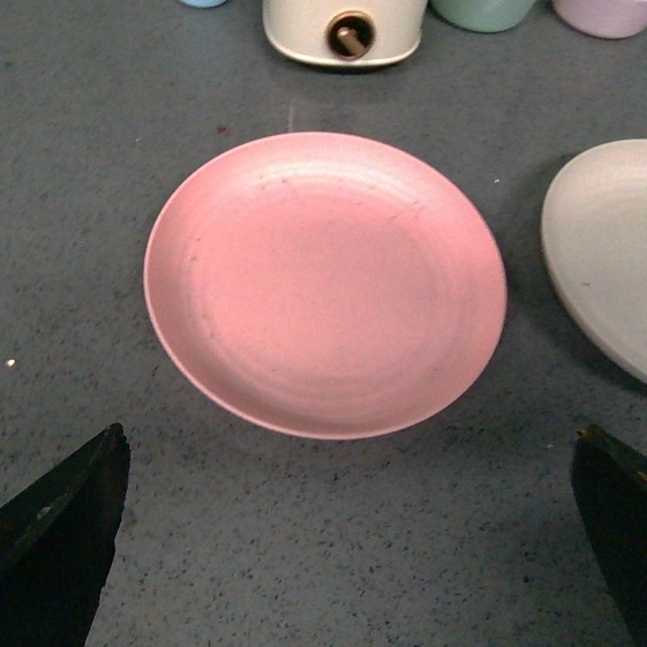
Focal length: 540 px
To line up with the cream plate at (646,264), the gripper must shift right.
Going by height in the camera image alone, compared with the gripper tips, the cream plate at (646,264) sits higher.
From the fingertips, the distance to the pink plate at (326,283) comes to 10 in.
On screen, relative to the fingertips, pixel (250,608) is lower.
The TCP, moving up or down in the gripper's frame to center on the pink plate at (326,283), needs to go 3 in down.
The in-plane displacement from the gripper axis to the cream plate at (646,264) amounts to 9 in right and 3 in down.
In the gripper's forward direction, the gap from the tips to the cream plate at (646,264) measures 11 in.
